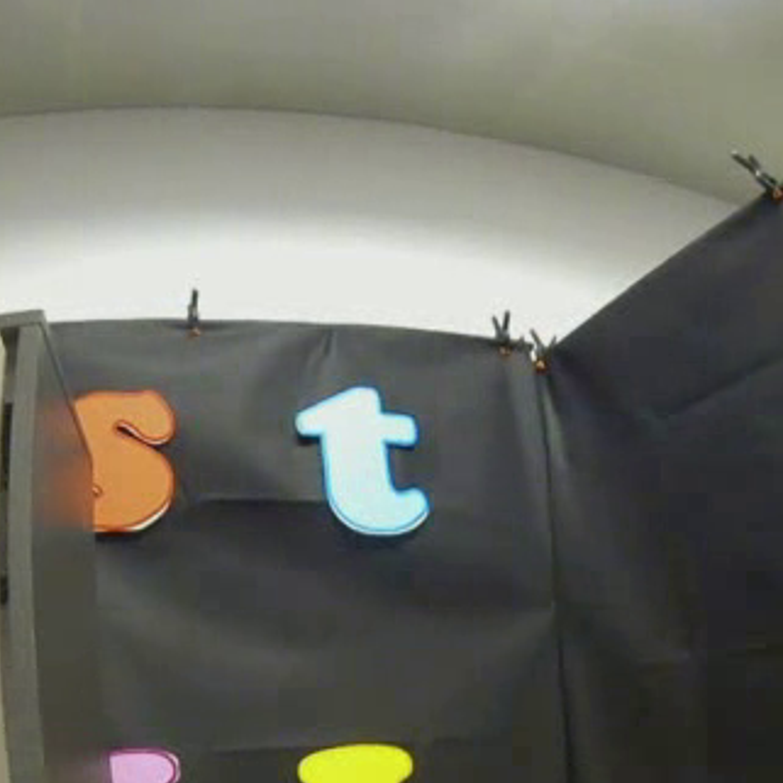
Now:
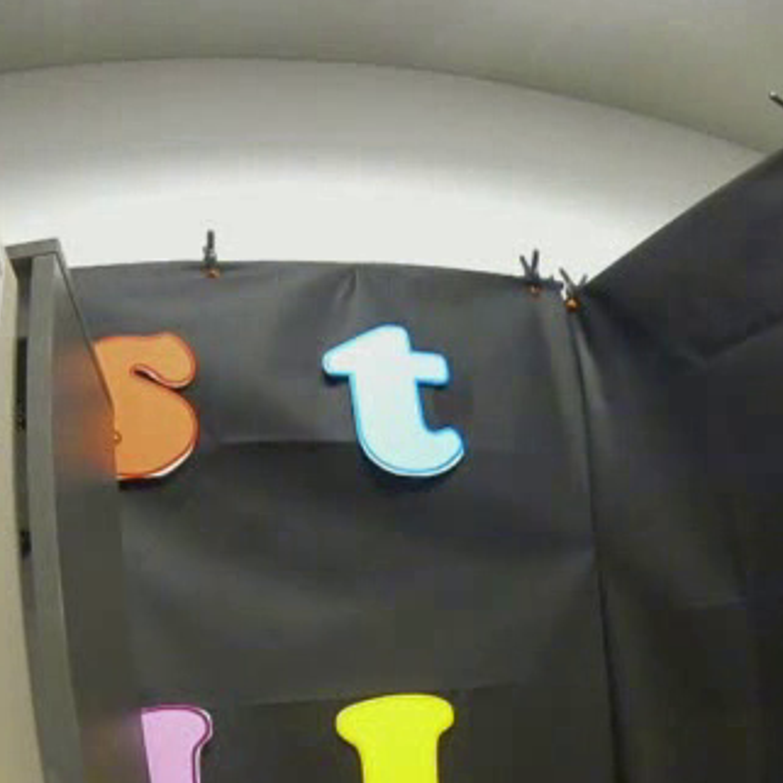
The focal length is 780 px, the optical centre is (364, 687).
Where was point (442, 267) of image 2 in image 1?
[415, 328]
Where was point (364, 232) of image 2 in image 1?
[339, 292]
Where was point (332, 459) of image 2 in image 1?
[302, 518]
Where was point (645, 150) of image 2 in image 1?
[617, 204]
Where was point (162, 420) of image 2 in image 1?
[140, 476]
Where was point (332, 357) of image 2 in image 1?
[305, 417]
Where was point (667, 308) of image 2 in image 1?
[627, 371]
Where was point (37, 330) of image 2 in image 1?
[22, 394]
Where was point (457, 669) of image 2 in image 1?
[417, 721]
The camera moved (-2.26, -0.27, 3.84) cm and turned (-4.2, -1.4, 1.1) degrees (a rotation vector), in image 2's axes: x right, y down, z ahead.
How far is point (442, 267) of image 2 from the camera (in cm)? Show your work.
Match in image 1: (415, 328)
Lens distortion: too large to triangulate
Depth by eye ≈ 99.8 cm
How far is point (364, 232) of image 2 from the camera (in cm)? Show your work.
Match in image 1: (339, 292)
Lens distortion: too large to triangulate
Depth by eye ≈ 102.3 cm
